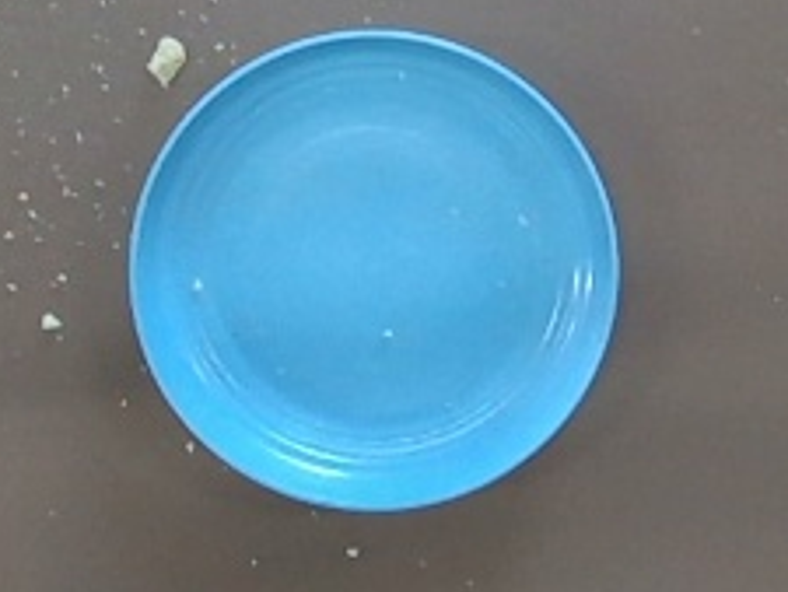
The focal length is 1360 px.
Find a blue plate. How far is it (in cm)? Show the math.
Location: (376, 246)
Endpoints: (131, 271), (614, 271)
Apparent size = 614 - 131 = 483 px
True size ~ 19.6 cm
Distance from the camera = focal length * true size / apparent size = 1360 * 19.6 / 483 = 55.2 cm
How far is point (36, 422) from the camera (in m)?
0.581
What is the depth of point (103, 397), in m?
0.580
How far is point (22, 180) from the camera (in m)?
0.567
